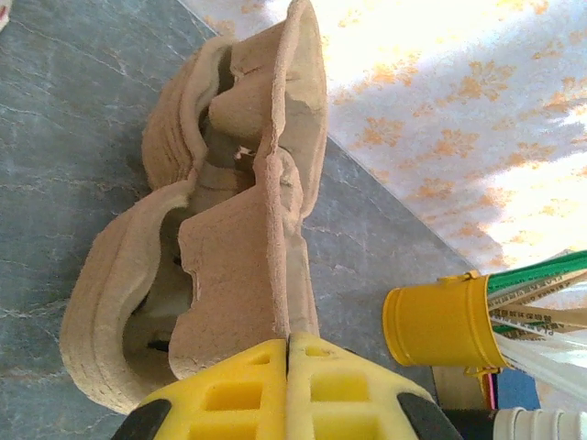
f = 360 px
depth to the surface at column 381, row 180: 509 millimeters
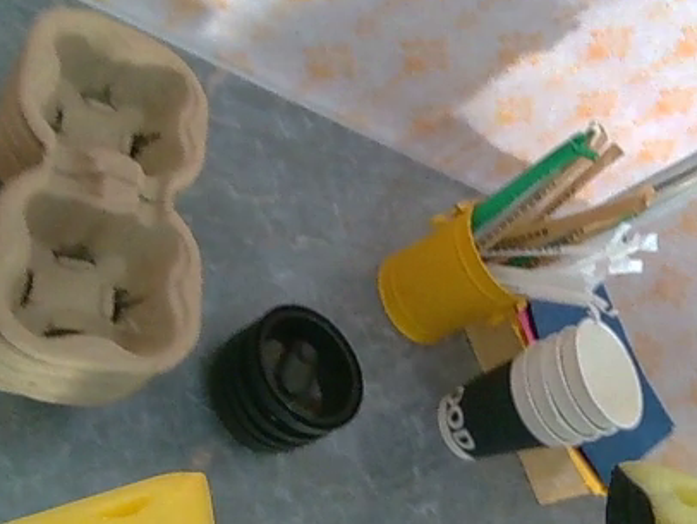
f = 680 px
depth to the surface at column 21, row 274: 332 millimeters
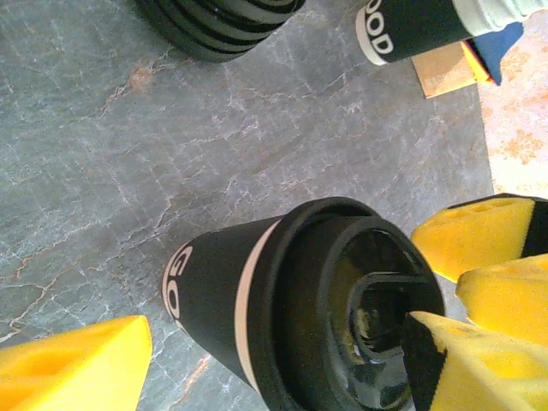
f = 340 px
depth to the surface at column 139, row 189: 191 millimeters
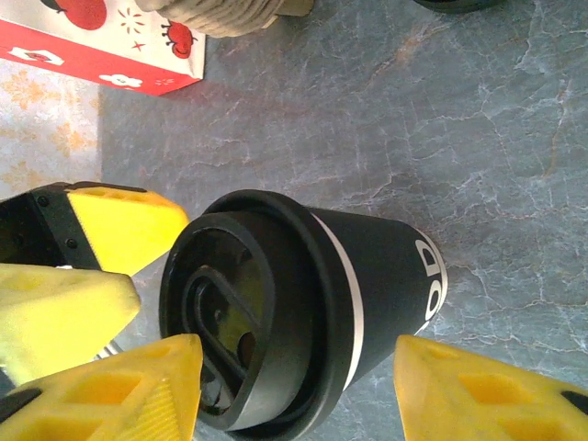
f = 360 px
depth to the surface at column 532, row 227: 161 millimeters
